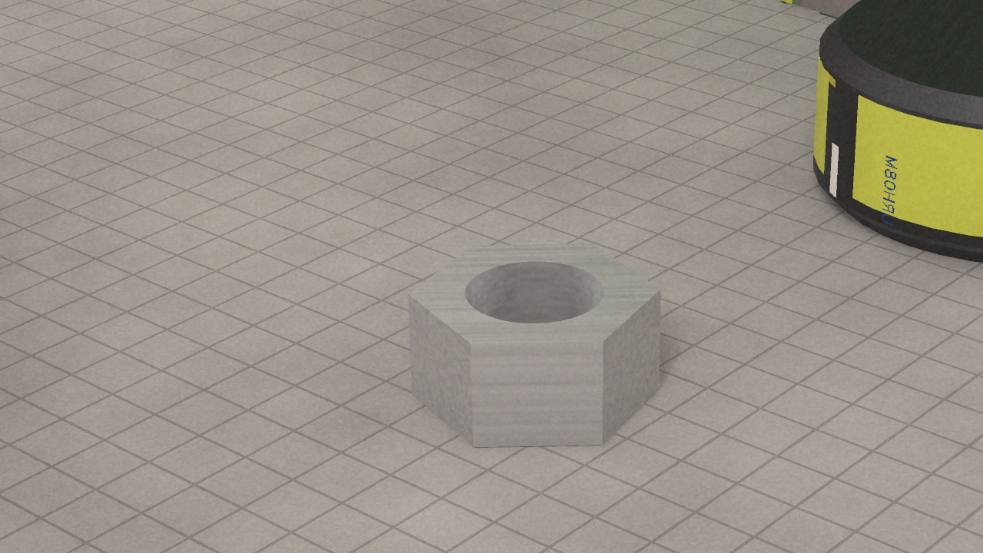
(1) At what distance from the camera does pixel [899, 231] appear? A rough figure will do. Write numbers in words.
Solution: forty-five centimetres
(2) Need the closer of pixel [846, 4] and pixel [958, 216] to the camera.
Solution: pixel [958, 216]
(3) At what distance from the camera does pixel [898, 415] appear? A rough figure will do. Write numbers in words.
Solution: thirty-nine centimetres
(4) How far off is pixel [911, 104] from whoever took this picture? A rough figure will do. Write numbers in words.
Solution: forty-four centimetres
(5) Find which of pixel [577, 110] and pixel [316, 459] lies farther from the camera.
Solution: pixel [577, 110]
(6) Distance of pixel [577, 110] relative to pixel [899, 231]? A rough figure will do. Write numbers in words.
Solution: ten centimetres
